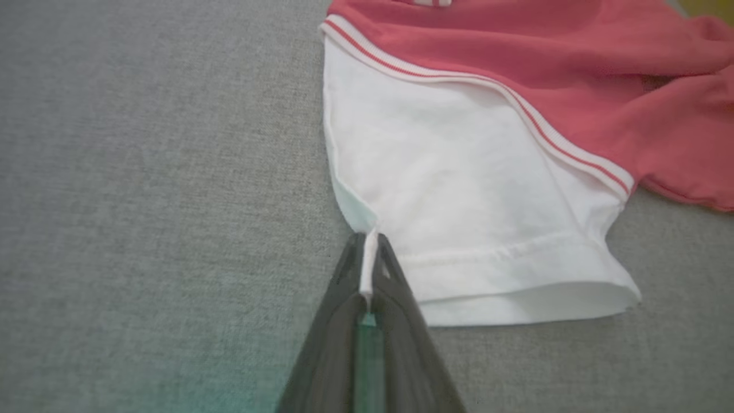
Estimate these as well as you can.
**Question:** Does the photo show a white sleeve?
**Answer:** Yes.

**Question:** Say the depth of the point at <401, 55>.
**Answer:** 13.4cm.

